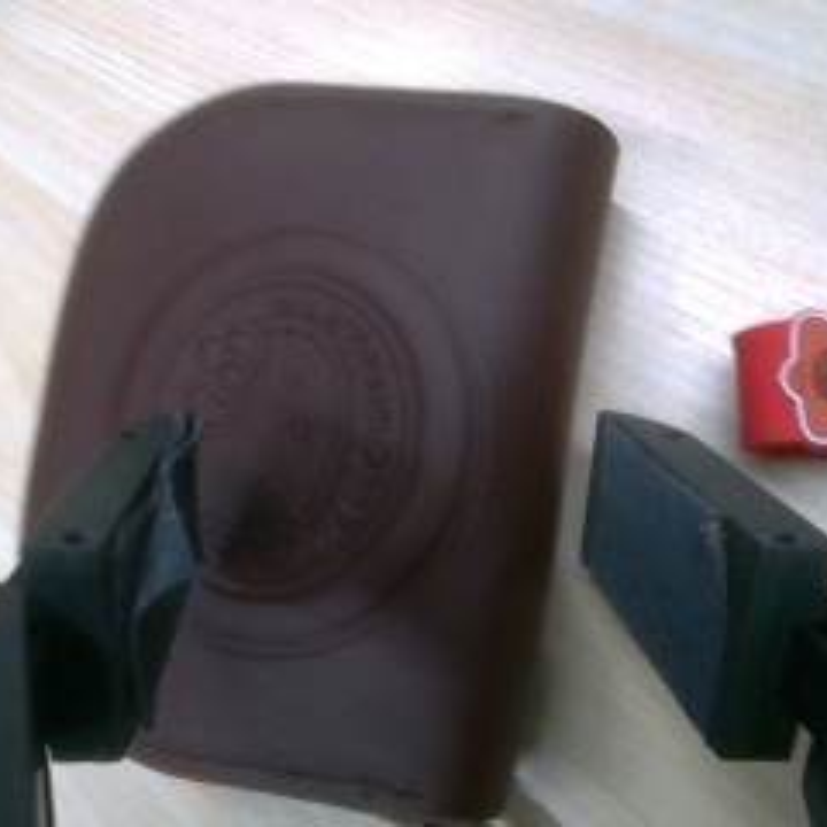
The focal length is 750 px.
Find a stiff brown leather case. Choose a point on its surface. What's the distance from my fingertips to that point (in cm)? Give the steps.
Where the fingertips would meet: pixel (385, 456), depth ~ 11.2 cm
Stiff brown leather case: pixel (329, 291), depth ~ 11.1 cm
Ahead = object depth - fingertip depth = 11.1 - 11.2 = -0.1 cm
Right of the fingertips ~ -0.8 cm
Down from the fingertips ~ -2.5 cm
Straight-line distance = sqrt(ahead**2 + right**2 + down**2) = sqrt((-0.1)**2 + (-0.8)**2 + (-2.5)**2) = 2.6 cm
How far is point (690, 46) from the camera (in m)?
0.119
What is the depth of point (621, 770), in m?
0.109
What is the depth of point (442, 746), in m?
0.101
